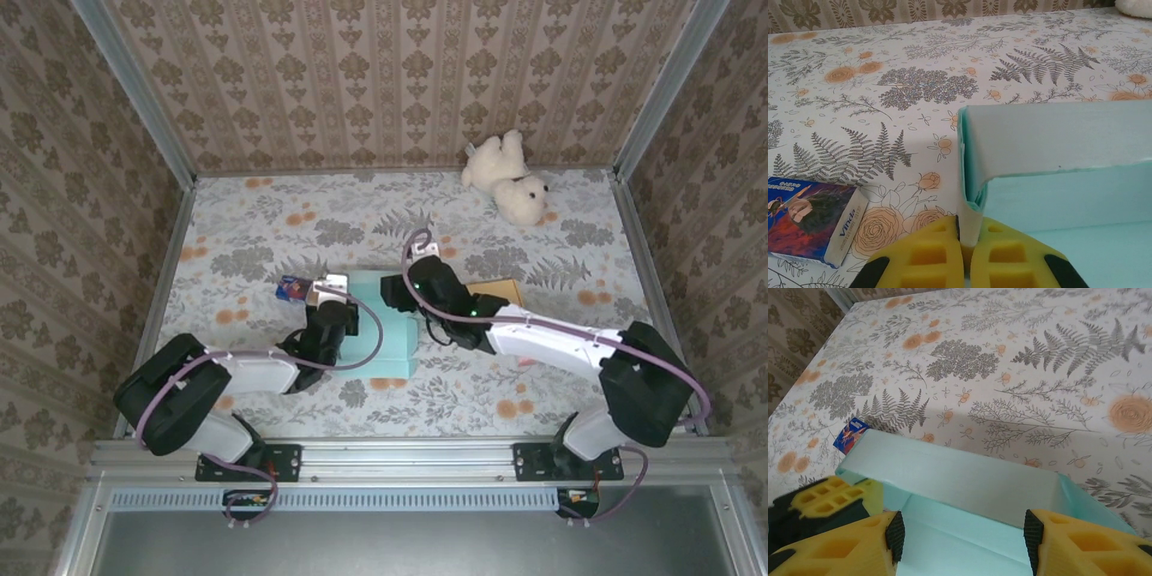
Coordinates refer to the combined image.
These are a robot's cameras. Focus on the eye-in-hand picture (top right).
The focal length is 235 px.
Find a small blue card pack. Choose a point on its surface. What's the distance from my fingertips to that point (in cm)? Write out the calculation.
Where the fingertips would meet: at (966, 229), depth ≈ 9.4 cm
Small blue card pack: at (810, 219), depth ≈ 15.6 cm
Forward = object depth - fingertip depth = 15.6 - 9.4 = 6.2 cm
Right of the fingertips ≈ -10.4 cm
Down from the fingertips ≈ 1.6 cm
Total distance = sqrt(forward^2 + right^2 + down^2) = sqrt(6.2^2 + (-10.4)^2 + 1.6^2) = 12.2 cm
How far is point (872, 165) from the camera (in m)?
0.219
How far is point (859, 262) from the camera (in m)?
0.164
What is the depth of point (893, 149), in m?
0.230
